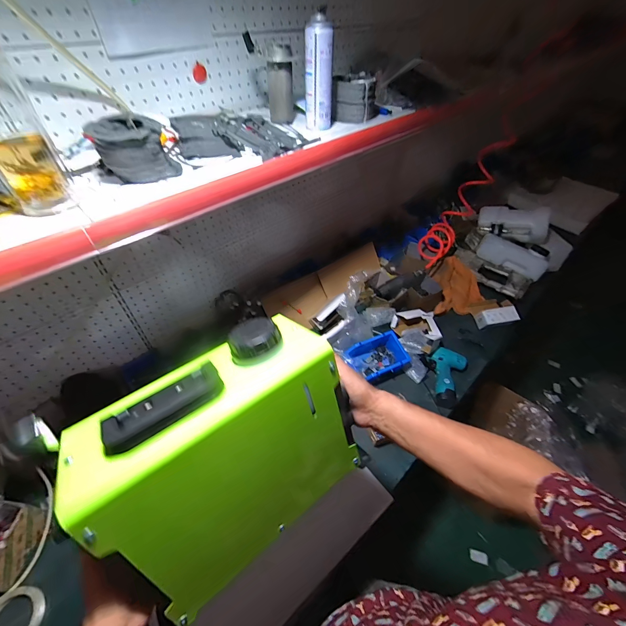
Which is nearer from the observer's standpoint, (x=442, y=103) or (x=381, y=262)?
(x=442, y=103)

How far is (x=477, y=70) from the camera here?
1.117 metres

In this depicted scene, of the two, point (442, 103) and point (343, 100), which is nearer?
point (343, 100)

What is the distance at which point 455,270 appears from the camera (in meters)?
1.216

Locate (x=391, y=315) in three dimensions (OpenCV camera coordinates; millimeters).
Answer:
(272, 9, 1059)

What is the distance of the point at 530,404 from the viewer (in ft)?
4.353

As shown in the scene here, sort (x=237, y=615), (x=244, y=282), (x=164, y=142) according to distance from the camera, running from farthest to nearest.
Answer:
(x=244, y=282)
(x=237, y=615)
(x=164, y=142)

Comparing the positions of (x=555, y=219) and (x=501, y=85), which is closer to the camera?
(x=501, y=85)

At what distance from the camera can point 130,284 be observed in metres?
0.771

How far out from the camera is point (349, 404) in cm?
47.9

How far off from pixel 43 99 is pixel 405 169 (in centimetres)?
128.9

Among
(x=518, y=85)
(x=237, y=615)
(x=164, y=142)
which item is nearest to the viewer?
(x=164, y=142)

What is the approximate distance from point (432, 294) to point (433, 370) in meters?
0.308

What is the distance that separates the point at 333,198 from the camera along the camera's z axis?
1285 millimetres

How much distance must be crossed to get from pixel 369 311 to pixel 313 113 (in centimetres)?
66.8

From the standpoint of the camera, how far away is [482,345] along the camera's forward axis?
107.3 centimetres

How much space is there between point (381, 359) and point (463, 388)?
0.265 metres

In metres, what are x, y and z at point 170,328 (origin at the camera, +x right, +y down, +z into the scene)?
(-0.435, 0.047, 0.928)

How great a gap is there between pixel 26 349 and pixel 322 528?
2.596ft

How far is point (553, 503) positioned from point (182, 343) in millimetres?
941

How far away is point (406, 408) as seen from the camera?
444 mm

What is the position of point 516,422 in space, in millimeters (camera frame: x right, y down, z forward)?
(884, 474, 1321)

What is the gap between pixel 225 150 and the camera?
1.732ft
